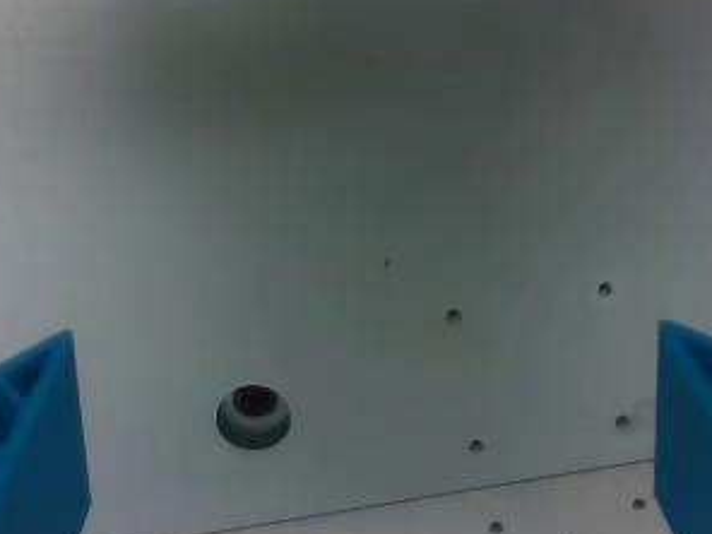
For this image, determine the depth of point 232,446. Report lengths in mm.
approximately 359 mm
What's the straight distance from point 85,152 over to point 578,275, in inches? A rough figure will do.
approximately 5 in
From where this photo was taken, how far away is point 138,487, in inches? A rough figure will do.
approximately 14 in
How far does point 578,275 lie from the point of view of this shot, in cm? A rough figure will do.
approximately 34 cm
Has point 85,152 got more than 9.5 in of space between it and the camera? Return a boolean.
true
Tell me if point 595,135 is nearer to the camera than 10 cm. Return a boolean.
false
